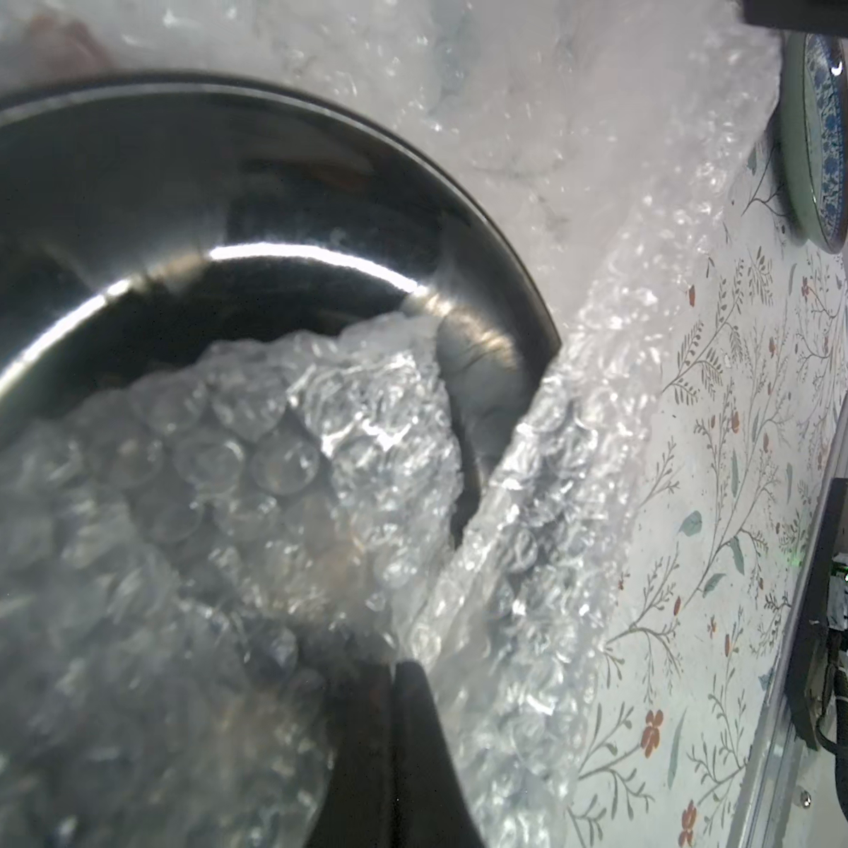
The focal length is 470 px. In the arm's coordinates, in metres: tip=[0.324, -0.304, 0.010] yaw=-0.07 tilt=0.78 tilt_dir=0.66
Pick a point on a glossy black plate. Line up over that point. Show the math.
Glossy black plate: pixel (126, 220)
Where the gripper would land: (353, 642)
Offset right in the picture ~ -0.050 m
Offset up in the picture ~ 0.079 m
Picture right, in the arm's axes = (cos(yaw), sin(yaw)) = (cos(-0.07), sin(-0.07)) = (0.998, -0.070)
Picture up, in the arm's axes = (-sin(yaw), cos(yaw)) = (0.070, 0.998)
Move = offset right * picture right + offset up * picture up = -0.050 * (0.998, -0.070) + 0.079 * (0.070, 0.998) = (-0.044, 0.082) m
Target = tip + move = (0.324, -0.304) + (-0.044, 0.082) = (0.280, -0.222) m
Distance to move = sqrt((-0.044)**2 + 0.082**2) = 0.093 m
Lined up to begin with (within 0.02 m)? 0.093 >= 0.02, so no
